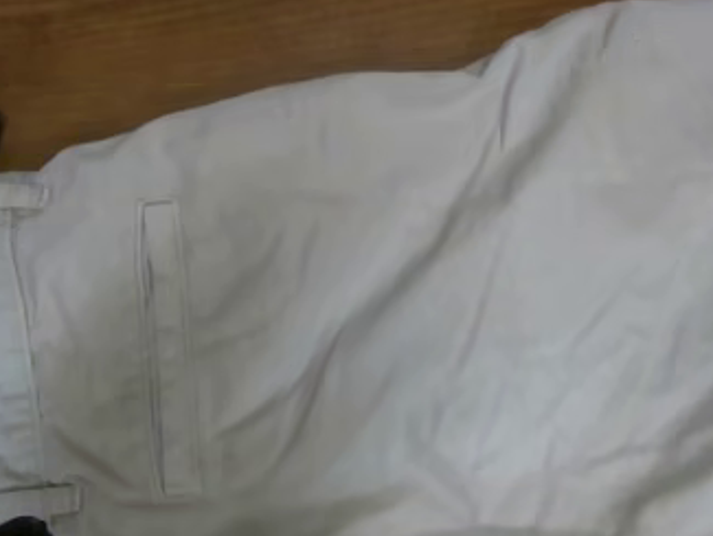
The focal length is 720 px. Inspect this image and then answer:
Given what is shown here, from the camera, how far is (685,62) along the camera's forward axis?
1.292 feet

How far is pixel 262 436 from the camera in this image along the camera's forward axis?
35.3 cm

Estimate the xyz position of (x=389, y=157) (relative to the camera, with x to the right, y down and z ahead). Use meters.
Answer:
(0.018, -0.058, 0.376)

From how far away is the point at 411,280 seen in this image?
36.8 cm

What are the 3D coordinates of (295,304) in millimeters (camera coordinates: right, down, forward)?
(-31, 19, 363)

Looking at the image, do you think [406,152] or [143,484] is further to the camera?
[406,152]

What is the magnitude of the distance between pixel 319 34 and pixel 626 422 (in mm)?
261

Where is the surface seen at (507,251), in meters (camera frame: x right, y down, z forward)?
(0.080, -0.008, 0.374)

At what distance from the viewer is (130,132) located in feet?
1.209

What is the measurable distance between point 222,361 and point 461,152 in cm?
16.4

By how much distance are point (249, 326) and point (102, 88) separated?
0.141 meters

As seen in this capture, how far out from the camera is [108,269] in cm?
35.9

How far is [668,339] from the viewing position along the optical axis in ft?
1.224

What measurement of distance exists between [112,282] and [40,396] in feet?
0.211

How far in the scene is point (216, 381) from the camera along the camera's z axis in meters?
0.355

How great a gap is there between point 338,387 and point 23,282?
0.533 feet

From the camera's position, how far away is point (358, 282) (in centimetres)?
36.6

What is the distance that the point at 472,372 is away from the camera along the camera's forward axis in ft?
1.195

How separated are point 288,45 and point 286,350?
6.24 inches

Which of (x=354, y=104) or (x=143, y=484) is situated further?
(x=354, y=104)
